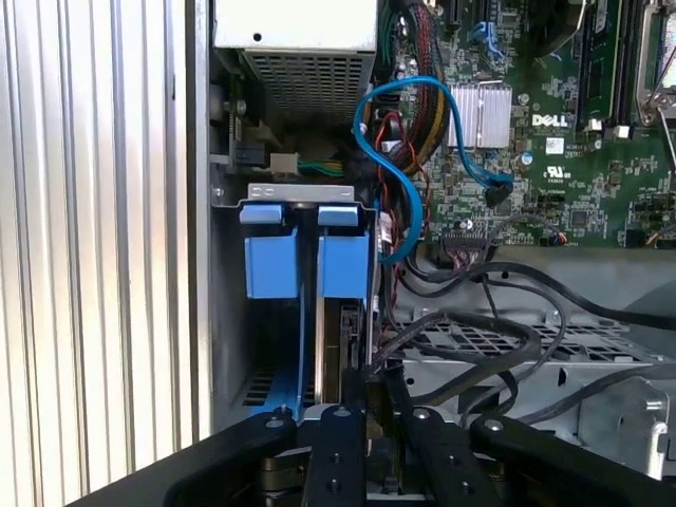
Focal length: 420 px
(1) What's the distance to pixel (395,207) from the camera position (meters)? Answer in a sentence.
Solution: The depth of pixel (395,207) is 0.249 meters.
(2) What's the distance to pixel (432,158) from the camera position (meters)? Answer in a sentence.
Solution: The depth of pixel (432,158) is 0.304 meters.
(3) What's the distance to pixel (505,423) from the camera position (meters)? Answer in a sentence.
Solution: The depth of pixel (505,423) is 0.107 meters.
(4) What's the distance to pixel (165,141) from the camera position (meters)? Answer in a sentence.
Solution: The depth of pixel (165,141) is 0.321 meters.
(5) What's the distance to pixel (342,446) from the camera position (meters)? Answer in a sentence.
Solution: The depth of pixel (342,446) is 0.095 meters.
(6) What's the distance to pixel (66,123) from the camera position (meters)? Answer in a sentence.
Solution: The depth of pixel (66,123) is 0.315 meters.
